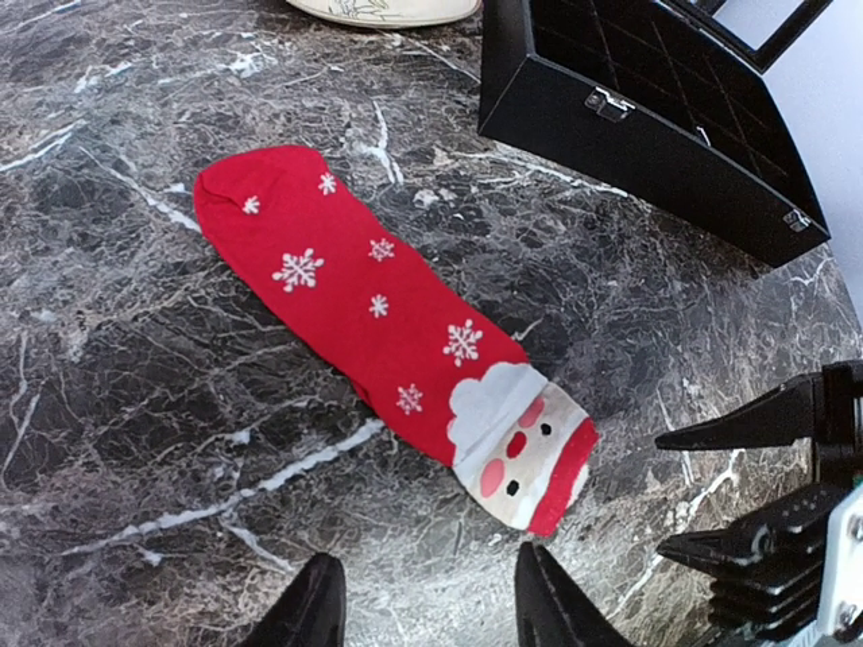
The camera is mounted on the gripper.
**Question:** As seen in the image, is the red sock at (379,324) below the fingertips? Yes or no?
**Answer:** no

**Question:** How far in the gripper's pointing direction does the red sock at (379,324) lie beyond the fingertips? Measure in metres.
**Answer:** 0.143 m

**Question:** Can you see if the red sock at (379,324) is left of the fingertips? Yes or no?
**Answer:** yes

